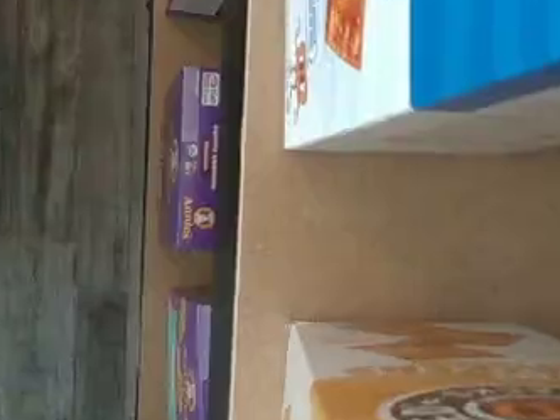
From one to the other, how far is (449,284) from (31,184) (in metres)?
0.752

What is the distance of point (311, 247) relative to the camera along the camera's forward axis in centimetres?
32.4

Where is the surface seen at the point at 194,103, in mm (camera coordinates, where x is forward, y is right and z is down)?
(774, -64, -80)

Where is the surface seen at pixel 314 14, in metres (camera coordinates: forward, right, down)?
(0.274, 0.009, -0.052)

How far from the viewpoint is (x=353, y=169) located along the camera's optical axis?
326 mm

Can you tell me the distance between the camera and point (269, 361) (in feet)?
1.052

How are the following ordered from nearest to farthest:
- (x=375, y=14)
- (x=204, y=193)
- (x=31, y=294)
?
(x=375, y=14) → (x=204, y=193) → (x=31, y=294)

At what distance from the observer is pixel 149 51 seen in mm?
995

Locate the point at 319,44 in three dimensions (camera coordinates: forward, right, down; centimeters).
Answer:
(27.0, 1.1, -4.4)

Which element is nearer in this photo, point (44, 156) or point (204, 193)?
point (204, 193)

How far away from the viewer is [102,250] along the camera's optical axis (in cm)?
103.1

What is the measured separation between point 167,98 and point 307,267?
1.957 ft

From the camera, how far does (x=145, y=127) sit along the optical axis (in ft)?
3.351

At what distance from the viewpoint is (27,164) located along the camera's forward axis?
3.344 feet

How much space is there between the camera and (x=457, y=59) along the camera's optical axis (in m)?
0.168

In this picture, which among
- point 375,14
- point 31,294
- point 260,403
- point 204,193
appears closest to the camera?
point 375,14

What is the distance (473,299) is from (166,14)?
0.698 meters

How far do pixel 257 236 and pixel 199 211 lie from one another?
455 millimetres

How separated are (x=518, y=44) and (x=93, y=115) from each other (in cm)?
91.8

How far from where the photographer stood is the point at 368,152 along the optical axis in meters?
0.326

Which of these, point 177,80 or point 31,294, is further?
point 31,294

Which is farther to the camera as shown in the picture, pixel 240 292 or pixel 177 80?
pixel 177 80

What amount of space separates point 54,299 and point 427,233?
2.452 ft
